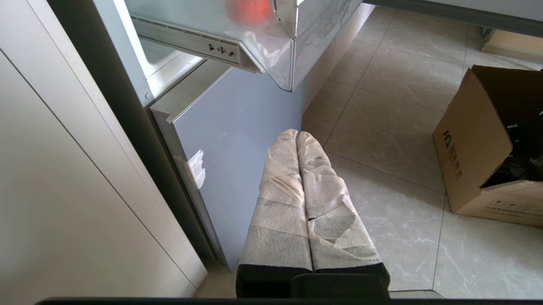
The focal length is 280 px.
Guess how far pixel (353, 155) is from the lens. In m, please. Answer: 1.40 m
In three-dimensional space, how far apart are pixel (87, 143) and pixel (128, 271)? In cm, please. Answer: 32 cm
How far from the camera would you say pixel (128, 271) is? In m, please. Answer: 0.57 m
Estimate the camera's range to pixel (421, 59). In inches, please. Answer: 78 in
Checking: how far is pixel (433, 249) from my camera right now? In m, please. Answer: 1.09 m
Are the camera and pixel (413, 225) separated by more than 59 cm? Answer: Yes
